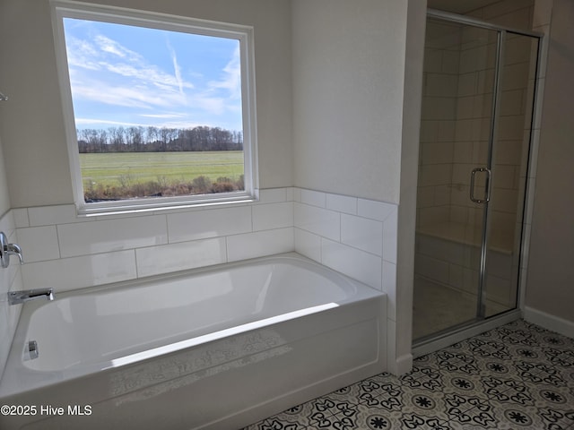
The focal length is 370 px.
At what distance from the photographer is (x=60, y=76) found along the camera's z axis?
82.7 inches

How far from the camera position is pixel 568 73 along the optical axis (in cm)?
231

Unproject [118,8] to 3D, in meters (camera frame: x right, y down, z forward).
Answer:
(-0.99, -1.21, 2.15)

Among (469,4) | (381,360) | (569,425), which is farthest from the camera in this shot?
(469,4)

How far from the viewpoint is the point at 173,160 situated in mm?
2539

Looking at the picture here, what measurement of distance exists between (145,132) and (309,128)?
3.66 ft

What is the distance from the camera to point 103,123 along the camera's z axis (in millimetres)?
2297

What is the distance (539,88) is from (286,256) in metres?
2.10

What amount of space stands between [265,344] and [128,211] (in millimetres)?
1265

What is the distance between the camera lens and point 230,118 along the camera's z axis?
2.70 metres

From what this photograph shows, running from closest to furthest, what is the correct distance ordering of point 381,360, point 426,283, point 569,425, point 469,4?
point 569,425 < point 381,360 < point 426,283 < point 469,4

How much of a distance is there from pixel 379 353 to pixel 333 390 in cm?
35

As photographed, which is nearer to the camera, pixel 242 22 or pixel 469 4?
pixel 242 22

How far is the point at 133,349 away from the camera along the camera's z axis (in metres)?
2.23

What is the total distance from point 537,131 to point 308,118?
1.56m

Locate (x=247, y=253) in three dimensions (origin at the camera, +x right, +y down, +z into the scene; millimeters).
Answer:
(-296, 296, 2775)

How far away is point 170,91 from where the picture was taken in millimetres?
2480

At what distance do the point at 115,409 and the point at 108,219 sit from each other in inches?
46.5

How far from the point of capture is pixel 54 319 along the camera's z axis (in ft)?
6.61

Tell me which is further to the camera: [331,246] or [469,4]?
[469,4]

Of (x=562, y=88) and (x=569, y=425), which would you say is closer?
(x=569, y=425)

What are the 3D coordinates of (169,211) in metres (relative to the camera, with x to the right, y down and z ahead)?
(-0.78, -0.02, 2.45)

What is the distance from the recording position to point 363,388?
200 cm
